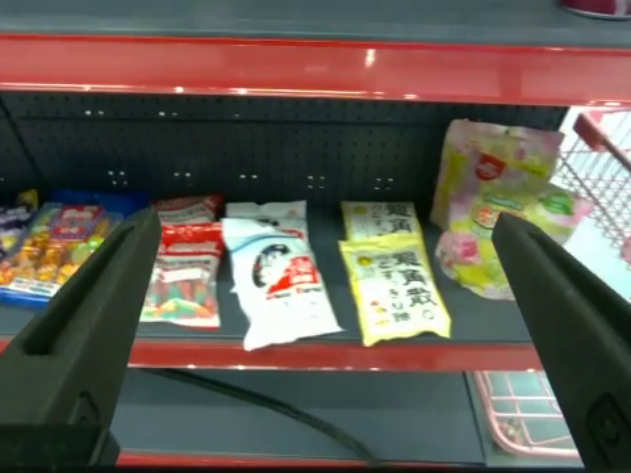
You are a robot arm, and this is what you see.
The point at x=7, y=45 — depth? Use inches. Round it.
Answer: It's roughly 12 inches from the lens.
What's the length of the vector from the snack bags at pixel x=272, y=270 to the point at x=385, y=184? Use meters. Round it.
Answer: Roughly 0.27 meters in a straight line.
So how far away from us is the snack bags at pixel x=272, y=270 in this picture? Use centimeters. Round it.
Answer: Roughly 60 centimeters from the viewpoint.
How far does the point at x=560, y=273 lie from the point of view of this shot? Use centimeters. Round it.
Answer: Looks like 10 centimeters.
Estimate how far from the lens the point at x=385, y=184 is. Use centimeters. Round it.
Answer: Close to 75 centimeters.
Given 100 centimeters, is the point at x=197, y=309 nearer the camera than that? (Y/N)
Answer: Y.
